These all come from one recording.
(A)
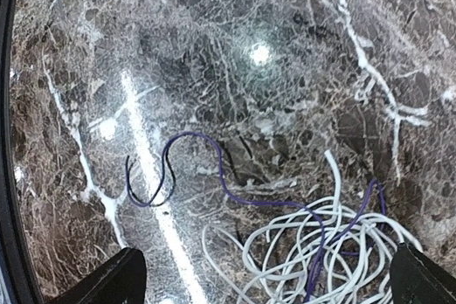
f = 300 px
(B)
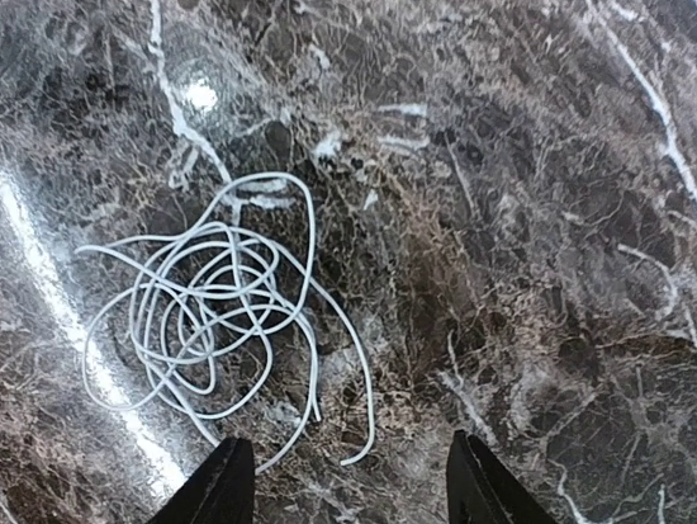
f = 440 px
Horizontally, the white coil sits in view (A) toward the right.
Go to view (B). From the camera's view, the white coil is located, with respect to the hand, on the left.
